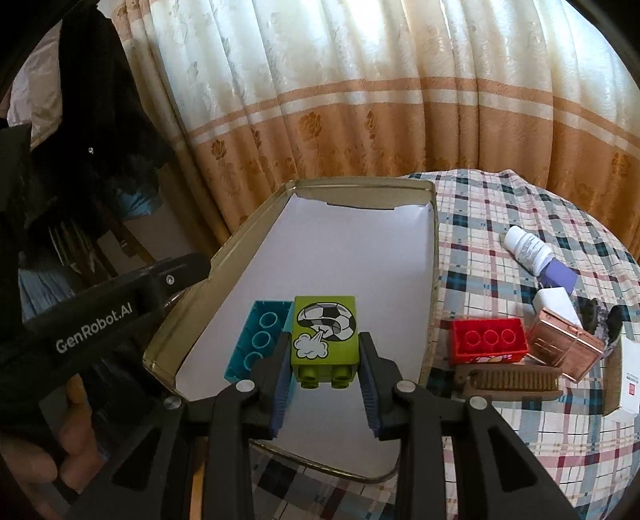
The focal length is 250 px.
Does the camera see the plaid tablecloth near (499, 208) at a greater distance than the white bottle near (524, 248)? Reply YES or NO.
YES
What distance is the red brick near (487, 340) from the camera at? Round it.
about 0.15m
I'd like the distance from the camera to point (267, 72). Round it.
about 0.52m
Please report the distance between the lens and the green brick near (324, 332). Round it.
about 0.11m
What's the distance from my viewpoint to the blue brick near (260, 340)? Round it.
about 0.15m
